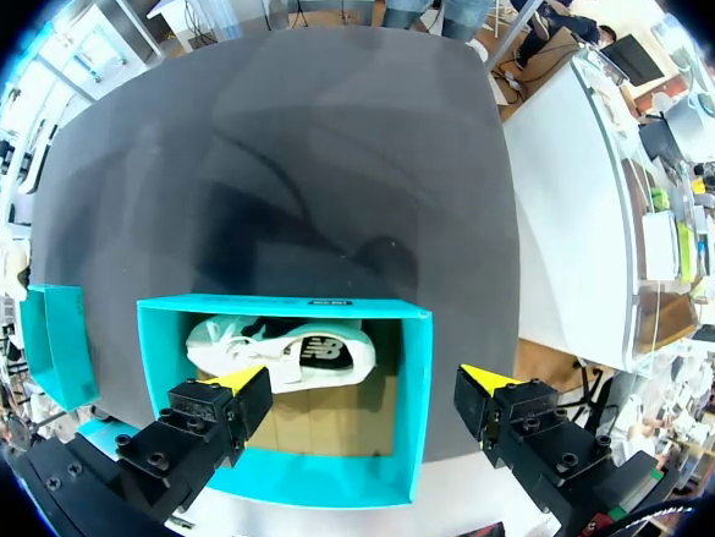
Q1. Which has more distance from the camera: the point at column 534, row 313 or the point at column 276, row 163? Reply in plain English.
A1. The point at column 534, row 313.

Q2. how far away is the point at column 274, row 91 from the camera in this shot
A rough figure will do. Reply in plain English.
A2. It's roughly 41 cm from the lens.

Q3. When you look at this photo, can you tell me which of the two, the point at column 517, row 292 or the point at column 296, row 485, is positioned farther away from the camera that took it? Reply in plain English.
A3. My answer is the point at column 517, row 292.

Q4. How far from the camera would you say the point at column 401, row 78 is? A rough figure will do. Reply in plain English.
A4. I'd say 42 cm.

